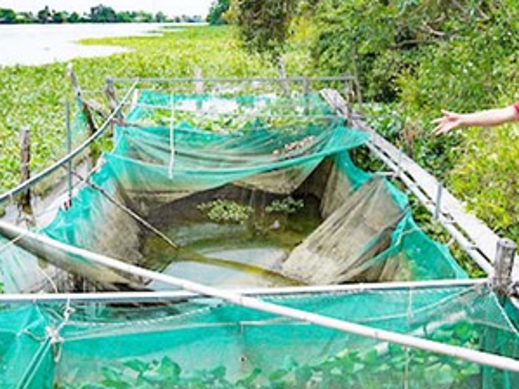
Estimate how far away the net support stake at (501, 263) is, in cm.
314.8
